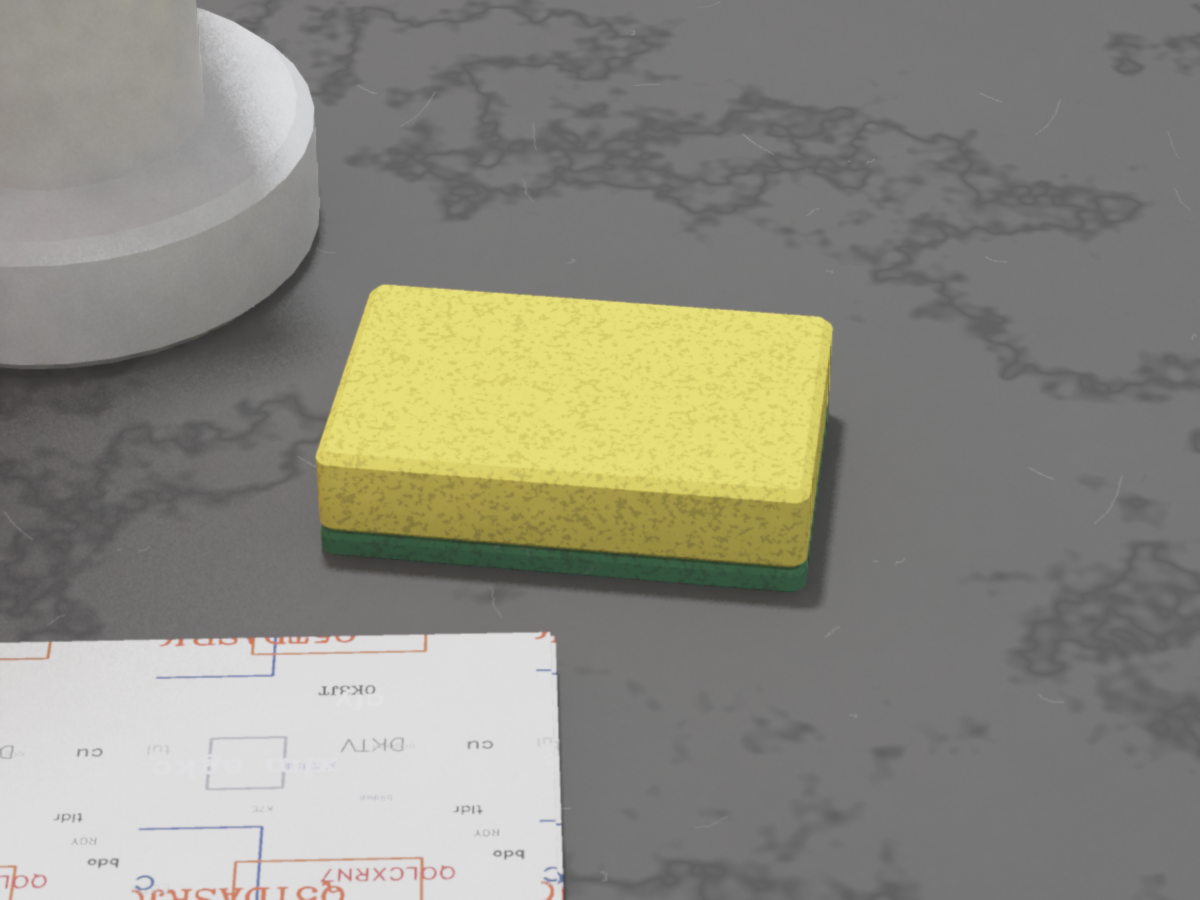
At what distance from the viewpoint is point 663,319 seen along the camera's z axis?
0.76 metres

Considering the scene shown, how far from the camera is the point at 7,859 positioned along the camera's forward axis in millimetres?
642

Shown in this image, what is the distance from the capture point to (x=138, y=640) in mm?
693

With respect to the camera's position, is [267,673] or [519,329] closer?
[267,673]

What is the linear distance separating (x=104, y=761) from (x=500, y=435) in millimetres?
114

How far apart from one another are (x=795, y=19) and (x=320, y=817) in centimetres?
34.3

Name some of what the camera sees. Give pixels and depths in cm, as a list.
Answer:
- sponge [578, 438]: 72.1 cm

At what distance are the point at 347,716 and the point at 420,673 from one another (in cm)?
1.9

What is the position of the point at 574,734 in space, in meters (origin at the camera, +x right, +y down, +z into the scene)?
(-0.005, 0.057, 0.685)

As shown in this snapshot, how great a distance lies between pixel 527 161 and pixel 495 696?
218 millimetres

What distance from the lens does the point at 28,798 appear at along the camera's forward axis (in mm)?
655

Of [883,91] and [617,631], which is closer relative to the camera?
[617,631]

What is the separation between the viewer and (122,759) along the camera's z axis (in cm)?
66.4

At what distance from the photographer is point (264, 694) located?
2.231 feet

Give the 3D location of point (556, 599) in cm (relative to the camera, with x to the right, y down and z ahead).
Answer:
(-0.9, 3.2, 71.9)

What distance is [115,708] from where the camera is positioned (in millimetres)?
677

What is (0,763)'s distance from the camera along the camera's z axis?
0.66 m

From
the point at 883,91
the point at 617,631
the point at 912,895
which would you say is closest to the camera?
the point at 912,895
